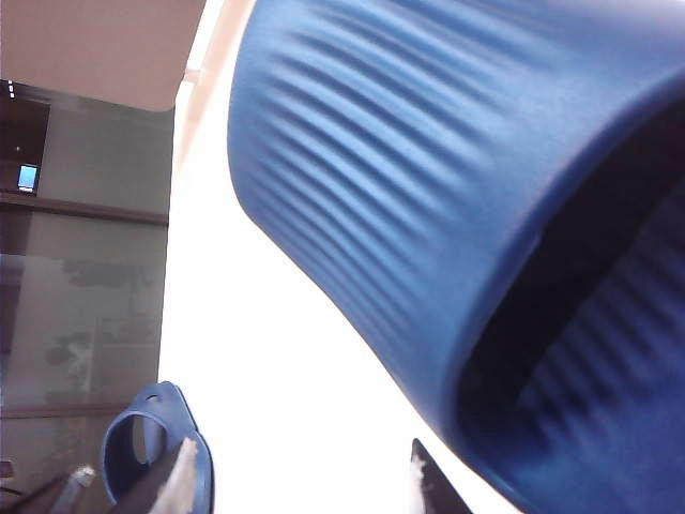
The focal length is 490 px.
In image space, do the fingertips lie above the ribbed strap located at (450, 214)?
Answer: No.
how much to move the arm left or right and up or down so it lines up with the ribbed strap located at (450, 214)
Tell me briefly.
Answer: About 27 mm right and 43 mm up.
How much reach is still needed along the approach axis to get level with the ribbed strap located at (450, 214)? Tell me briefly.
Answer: Roughly 15 mm ahead of the tips.
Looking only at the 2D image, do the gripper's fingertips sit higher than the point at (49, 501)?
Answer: Yes.
